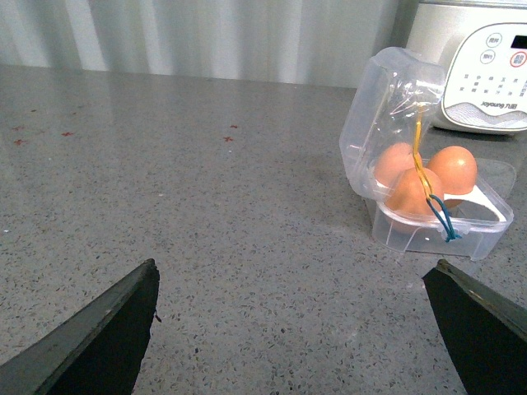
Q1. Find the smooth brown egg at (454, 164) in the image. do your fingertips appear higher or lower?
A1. Lower

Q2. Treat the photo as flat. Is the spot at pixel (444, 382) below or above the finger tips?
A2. Below

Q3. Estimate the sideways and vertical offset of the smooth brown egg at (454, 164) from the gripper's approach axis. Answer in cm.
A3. 15.3 right; 4.0 down

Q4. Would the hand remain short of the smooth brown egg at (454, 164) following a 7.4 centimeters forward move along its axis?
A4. Yes

